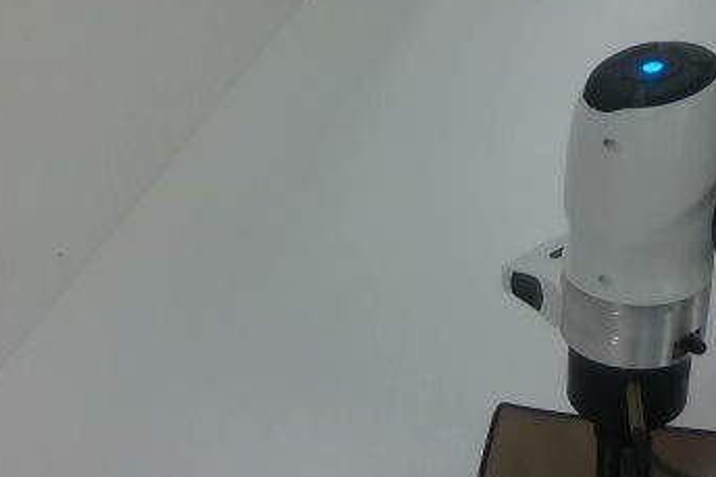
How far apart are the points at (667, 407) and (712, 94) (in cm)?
20.8
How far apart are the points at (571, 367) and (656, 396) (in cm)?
5.6
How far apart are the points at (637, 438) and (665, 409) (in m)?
0.025
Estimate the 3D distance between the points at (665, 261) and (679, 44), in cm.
12.0
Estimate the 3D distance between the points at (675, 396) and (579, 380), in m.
0.058
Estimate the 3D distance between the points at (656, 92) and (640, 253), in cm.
9.2
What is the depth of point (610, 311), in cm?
73.4
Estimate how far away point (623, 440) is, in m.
0.790
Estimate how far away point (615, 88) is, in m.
0.684
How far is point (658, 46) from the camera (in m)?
0.703
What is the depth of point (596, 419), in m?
0.792
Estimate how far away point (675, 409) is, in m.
0.785
